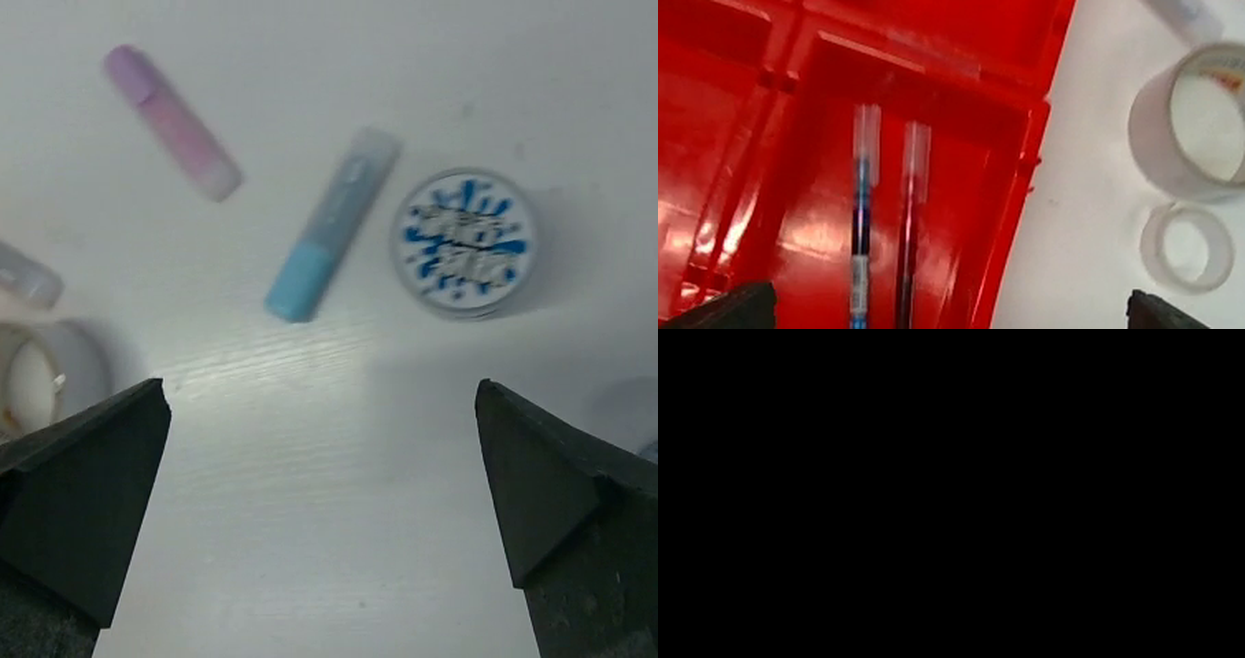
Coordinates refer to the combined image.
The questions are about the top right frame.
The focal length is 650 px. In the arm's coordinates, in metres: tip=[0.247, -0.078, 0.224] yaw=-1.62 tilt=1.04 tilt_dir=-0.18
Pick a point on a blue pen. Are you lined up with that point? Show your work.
Blue pen: at (860, 235)
Where the gripper would land if lowered straight down: (879, 312)
Offset right in the image ~ -0.012 m
Offset up in the image ~ 0.040 m
Image right, in the arm's axes = (cos(yaw), sin(yaw)) = (cos(-1.62), sin(-1.62)) = (-0.049, -0.999)
Image up, in the arm's axes = (-sin(yaw), cos(yaw)) = (0.999, -0.049)
Move = offset right * image right + offset up * image up = -0.012 * (-0.049, -0.999) + 0.040 * (0.999, -0.049) = (0.041, 0.010) m
New position = tip + move = (0.247, -0.078) + (0.041, 0.010) = (0.288, -0.068) m
Distance to move = sqrt(0.041**2 + 0.010**2) = 0.042 m
Lined up (within 0.02 m)? 0.042 >= 0.02, so no
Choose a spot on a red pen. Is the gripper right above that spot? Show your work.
Red pen: at (906, 240)
Where the gripper would land if lowered straight down: (879, 312)
Offset right in the image ~ 0.013 m
Offset up in the image ~ 0.039 m
Image right, in the arm's axes = (cos(yaw), sin(yaw)) = (cos(-1.62), sin(-1.62)) = (-0.049, -0.999)
Image up, in the arm's axes = (-sin(yaw), cos(yaw)) = (0.999, -0.049)
Move = offset right * image right + offset up * image up = 0.013 * (-0.049, -0.999) + 0.039 * (0.999, -0.049) = (0.038, -0.015) m
New position = tip + move = (0.247, -0.078) + (0.038, -0.015) = (0.285, -0.093) m
Distance to move = sqrt(0.038**2 + (-0.015)**2) = 0.041 m
Lined up (within 0.02 m)? 0.041 >= 0.02, so no
